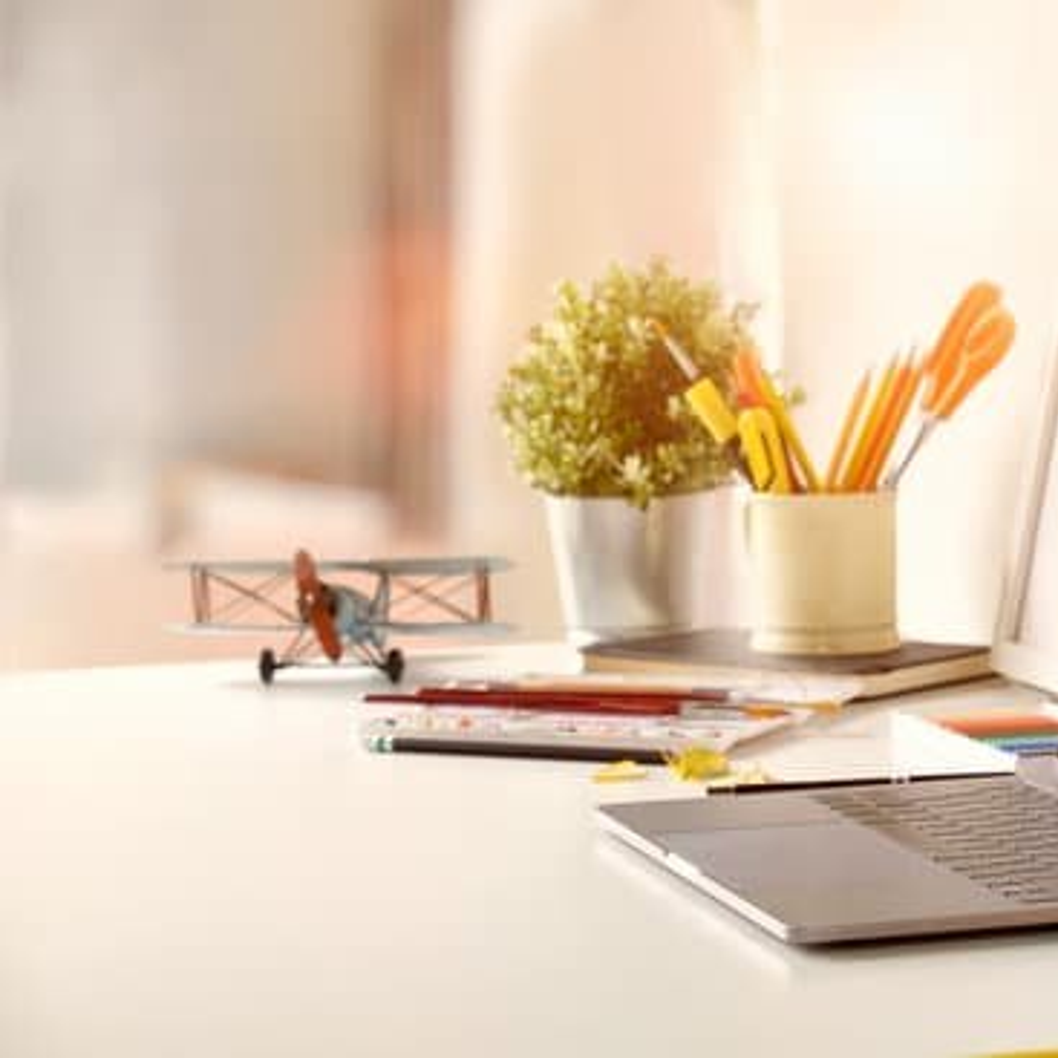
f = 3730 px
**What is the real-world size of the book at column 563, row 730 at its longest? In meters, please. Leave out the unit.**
0.20

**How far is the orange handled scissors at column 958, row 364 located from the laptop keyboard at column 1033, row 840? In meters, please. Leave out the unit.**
0.51

